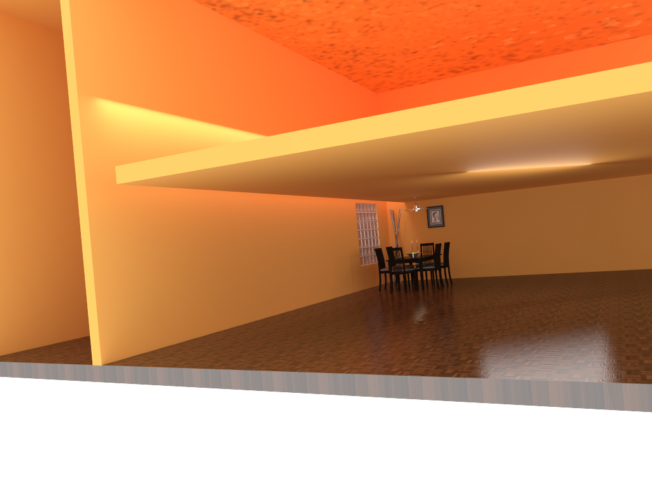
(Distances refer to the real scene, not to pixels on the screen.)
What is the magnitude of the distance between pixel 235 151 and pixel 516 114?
7.25 feet

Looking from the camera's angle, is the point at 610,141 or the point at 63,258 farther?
the point at 63,258

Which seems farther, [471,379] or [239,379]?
[239,379]

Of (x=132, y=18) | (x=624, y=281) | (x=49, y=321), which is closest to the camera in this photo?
(x=132, y=18)

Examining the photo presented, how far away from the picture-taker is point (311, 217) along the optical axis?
946cm

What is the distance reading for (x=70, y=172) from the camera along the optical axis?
7.71 metres

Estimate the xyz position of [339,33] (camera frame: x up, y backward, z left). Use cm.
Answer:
(326, -871, -21)

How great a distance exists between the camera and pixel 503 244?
1144 cm

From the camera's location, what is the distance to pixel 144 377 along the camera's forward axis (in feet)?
17.2

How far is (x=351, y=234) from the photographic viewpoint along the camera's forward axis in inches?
426

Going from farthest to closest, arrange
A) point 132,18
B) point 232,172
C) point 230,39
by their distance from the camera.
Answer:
point 230,39 → point 132,18 → point 232,172

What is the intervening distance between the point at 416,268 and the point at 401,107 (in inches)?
159

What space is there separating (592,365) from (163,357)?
3.87 metres

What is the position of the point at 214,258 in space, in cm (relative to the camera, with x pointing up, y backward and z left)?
(-18, -713, 141)

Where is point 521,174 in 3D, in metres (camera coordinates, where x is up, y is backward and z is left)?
(0.99, -8.02, -2.77)

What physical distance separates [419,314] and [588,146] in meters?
2.77

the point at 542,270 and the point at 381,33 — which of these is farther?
the point at 542,270

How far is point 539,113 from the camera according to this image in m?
3.64

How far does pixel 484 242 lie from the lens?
1162 centimetres

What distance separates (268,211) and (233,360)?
350cm

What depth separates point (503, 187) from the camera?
10.3 m

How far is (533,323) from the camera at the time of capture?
18.8ft

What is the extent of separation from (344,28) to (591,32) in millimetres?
4473
